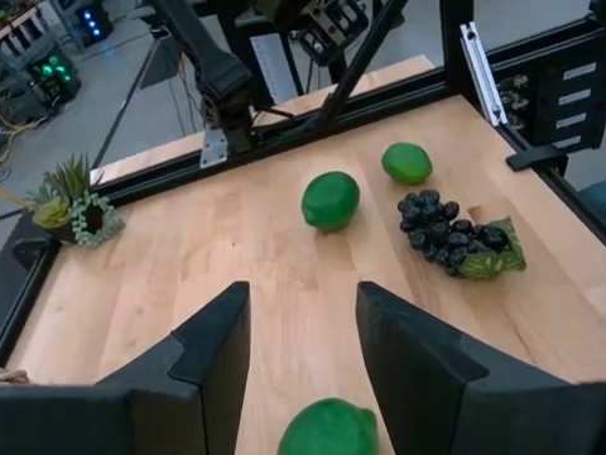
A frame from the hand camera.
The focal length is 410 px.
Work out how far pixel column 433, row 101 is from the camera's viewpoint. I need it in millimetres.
Maybe 673 mm.
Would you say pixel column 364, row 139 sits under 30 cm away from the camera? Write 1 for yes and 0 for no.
0
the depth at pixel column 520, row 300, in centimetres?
Roughly 39.2 cm from the viewpoint.
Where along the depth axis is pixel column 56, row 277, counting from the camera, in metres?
Depth: 0.628 m.
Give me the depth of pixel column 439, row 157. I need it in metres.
About 0.572 m from the camera.
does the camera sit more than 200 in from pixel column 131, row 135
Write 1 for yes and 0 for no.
0
